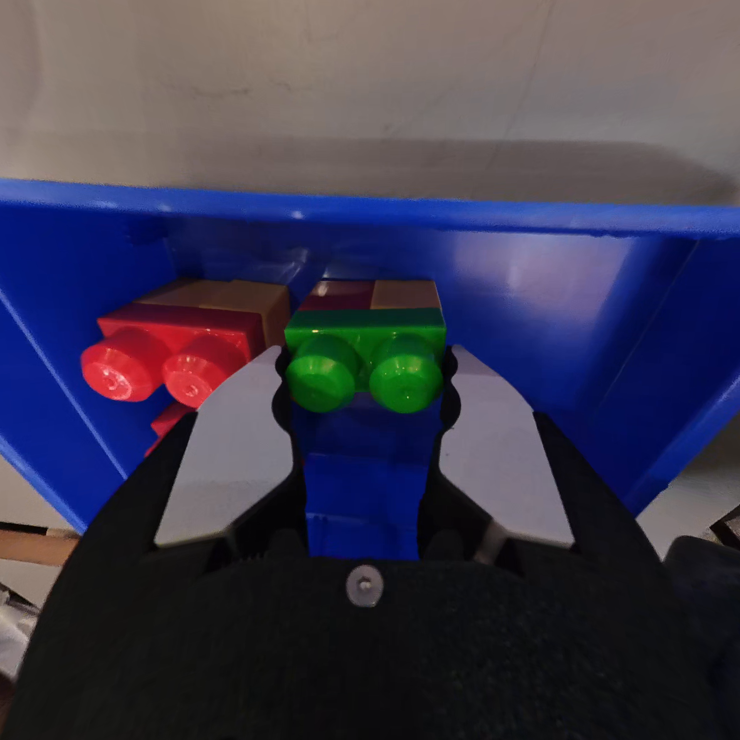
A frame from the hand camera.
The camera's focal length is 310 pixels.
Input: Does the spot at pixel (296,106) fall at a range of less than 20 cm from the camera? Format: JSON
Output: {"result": true}
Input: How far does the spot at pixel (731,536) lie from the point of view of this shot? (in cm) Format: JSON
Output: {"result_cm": 108.1}
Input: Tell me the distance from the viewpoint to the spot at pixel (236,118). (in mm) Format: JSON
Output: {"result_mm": 134}
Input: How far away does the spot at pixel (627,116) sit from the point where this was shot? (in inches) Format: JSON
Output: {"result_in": 4.9}
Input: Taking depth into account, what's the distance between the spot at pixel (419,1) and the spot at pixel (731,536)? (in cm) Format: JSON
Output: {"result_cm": 172.8}
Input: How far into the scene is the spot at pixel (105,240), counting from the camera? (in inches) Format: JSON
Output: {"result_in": 5.3}
